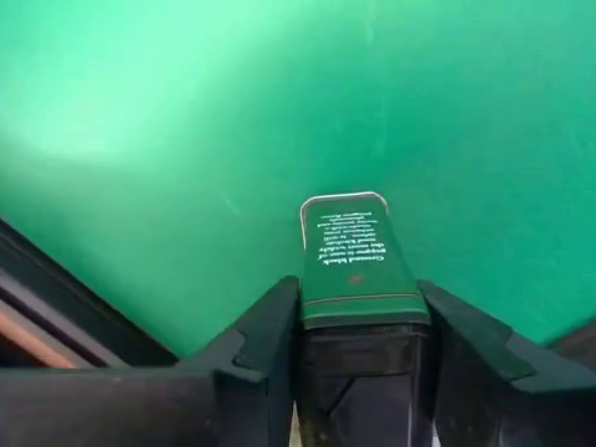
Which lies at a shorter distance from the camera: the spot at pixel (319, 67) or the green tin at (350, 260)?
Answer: the green tin at (350, 260)
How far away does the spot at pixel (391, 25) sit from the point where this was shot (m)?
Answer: 0.135 meters
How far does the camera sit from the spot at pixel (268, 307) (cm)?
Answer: 8.5 centimeters
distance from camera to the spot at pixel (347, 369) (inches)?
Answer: 3.0 inches
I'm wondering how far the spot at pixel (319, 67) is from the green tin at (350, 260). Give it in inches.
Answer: 3.1 inches
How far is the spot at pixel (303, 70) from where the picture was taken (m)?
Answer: 0.143 meters
